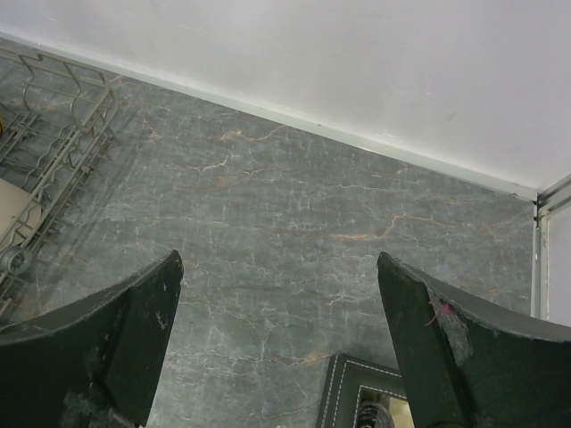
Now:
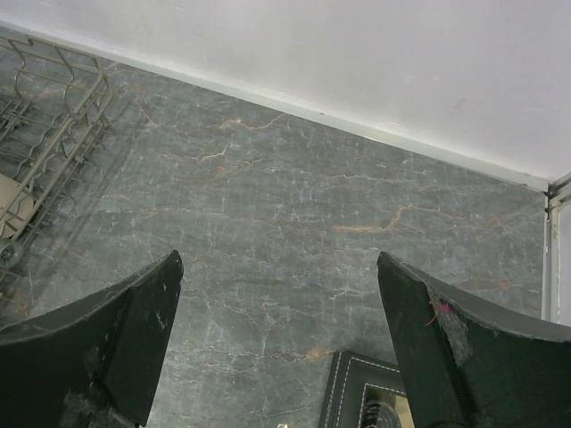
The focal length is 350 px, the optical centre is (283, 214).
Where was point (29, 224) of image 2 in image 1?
[38, 232]
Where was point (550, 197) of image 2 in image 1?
[539, 206]
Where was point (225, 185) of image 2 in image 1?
[226, 194]
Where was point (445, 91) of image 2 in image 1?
[437, 105]
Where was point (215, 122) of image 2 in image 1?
[216, 133]
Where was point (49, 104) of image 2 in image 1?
[56, 116]
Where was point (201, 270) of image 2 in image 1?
[202, 277]
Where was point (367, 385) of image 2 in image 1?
[361, 387]
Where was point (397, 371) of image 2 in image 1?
[391, 373]
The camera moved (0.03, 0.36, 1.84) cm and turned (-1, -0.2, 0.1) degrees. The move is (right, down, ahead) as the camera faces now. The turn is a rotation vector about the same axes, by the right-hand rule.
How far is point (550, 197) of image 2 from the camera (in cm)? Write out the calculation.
Match in image 1: (539, 206)
Lens distortion: small
Corrected for the turn = (539, 206) rotated by (1, 0.2, -0.1) degrees = (541, 199)
Shift in x = 541 - 550 = -9 px, too small to triangulate
Depth: about 53.6 cm
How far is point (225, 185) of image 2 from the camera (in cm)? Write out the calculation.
Match in image 1: (226, 194)
Lens distortion: small
Corrected for the turn = (226, 194) rotated by (1, 0.2, -0.1) degrees = (227, 188)
Shift in y = 188 - 185 = 3 px, too small to triangulate
Depth: about 50.5 cm
